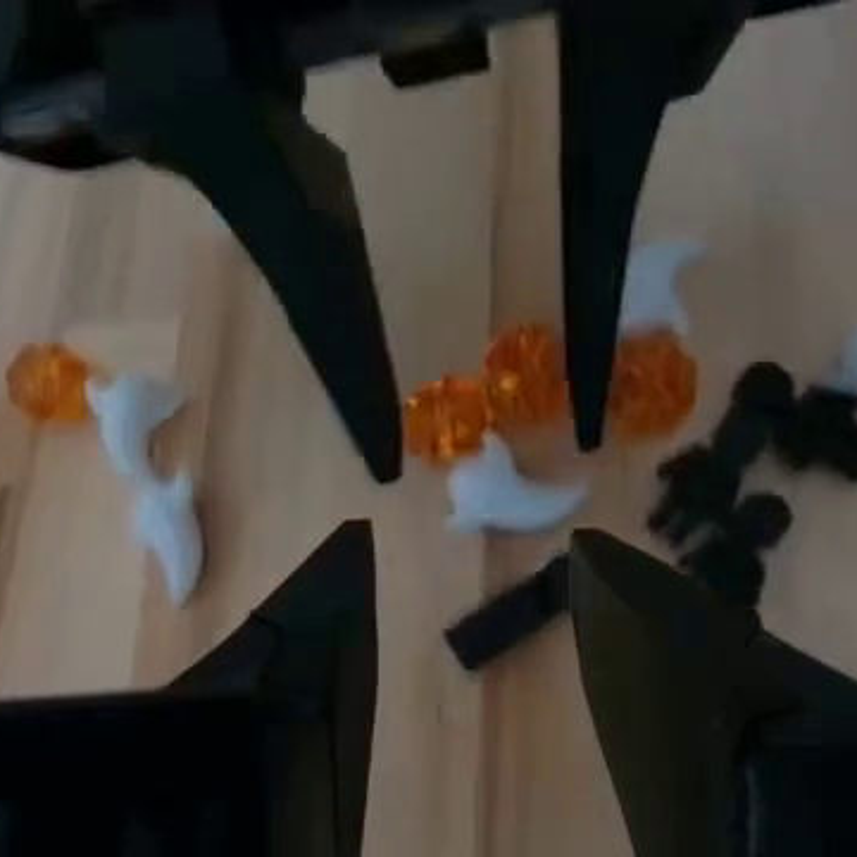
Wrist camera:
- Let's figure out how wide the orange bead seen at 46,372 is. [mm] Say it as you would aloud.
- twenty-one millimetres
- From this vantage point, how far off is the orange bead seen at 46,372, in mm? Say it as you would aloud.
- two hundred seventeen millimetres
